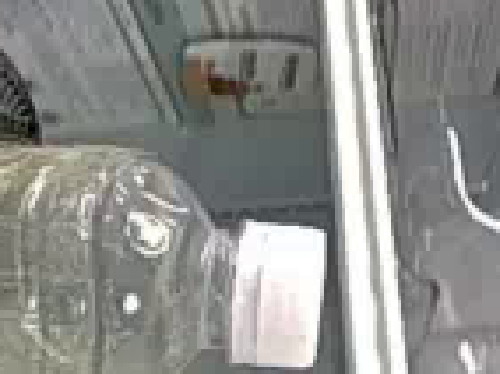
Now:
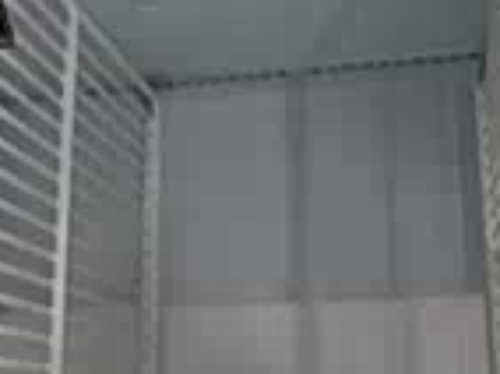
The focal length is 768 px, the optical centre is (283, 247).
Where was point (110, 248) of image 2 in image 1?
out of view
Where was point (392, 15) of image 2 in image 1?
[245, 162]
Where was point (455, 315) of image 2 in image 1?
out of view
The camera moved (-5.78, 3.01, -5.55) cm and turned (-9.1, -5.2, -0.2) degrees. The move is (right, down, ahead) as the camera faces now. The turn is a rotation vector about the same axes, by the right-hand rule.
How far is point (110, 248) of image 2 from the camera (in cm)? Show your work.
In image 1: out of view, so can't triangulate
Estimated depth ≈ 60.4 cm
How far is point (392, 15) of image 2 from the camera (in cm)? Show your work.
In image 1: (245, 162)
Lens distortion: small
Corrected for the turn = (245, 162) rotated by (9.1, 5.2, 0.2) degrees = (315, 35)
Shift in x = 315 − 392 = -77 px
Pixels from centre = 315 − 283 = 32 px
Depth = (focal length × move right − pixels from centre × move ahead) ÷ shift = (768 × (-5.78) − 32 × (-5.55)) ÷ (-77) = (-4439.04 − (-177.6)) ÷ (-77) = -4261.44 ÷ (-77) = 55.3 cm
